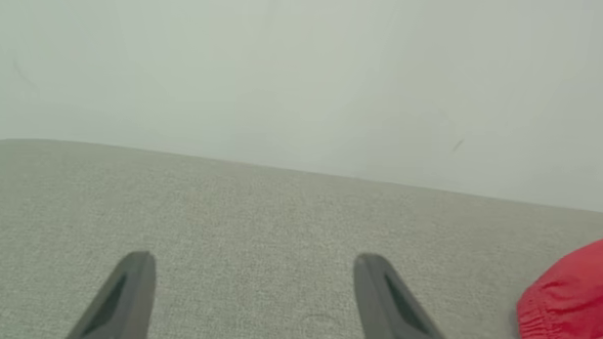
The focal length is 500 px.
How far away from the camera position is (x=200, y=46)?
25.07 inches

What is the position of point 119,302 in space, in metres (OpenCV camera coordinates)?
(-0.033, 0.024, 0.085)

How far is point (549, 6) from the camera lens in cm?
64.2

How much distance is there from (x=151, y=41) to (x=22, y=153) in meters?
0.240

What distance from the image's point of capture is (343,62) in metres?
0.653

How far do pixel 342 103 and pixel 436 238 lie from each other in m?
0.313

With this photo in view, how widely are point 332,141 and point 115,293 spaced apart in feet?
1.992

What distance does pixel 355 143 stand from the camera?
2.266ft

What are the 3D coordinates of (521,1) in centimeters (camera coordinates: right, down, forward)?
(25.0, -19.0, 63.9)

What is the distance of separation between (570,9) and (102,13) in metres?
0.553

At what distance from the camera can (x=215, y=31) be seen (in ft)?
2.074

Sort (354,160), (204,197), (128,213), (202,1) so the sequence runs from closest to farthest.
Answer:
(128,213) < (204,197) < (202,1) < (354,160)

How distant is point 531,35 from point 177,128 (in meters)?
0.449

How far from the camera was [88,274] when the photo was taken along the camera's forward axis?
28.8 cm

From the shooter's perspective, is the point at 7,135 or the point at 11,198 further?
the point at 7,135

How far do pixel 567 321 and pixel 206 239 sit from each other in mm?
227

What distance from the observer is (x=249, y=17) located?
2.066 feet

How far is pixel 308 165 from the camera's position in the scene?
698mm

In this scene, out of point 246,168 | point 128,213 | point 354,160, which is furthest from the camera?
point 354,160

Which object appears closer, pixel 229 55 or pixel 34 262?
pixel 34 262

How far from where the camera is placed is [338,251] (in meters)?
0.352

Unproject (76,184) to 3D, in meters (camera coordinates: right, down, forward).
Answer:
(-0.189, 0.011, 0.399)

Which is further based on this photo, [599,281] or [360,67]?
[360,67]
